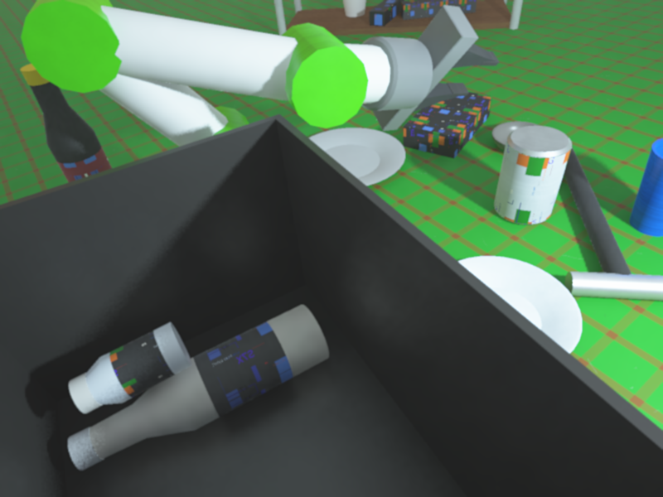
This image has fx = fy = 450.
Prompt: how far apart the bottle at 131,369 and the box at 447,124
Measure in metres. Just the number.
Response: 0.597

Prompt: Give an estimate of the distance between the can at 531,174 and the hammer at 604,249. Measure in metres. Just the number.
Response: 0.120

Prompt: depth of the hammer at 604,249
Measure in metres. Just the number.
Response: 0.520

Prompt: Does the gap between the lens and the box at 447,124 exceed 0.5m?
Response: Yes

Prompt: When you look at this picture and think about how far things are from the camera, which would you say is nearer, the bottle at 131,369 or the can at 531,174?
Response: bottle

